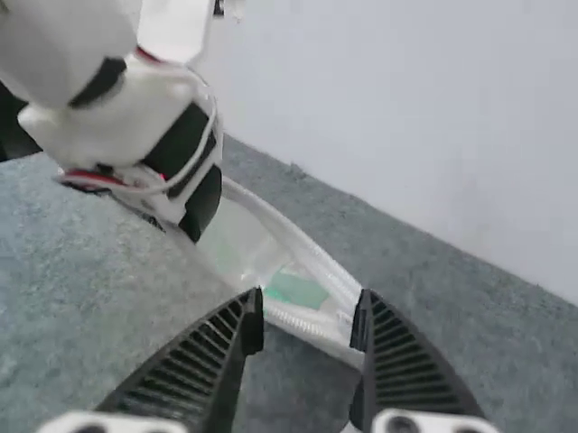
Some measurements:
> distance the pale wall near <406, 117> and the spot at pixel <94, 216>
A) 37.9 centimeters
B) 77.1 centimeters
A
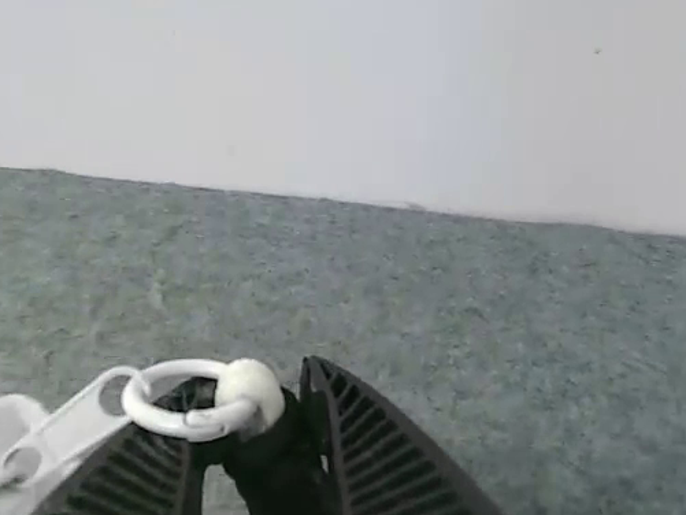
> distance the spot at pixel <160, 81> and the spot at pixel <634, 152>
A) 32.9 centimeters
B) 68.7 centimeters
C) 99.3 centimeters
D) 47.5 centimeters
A
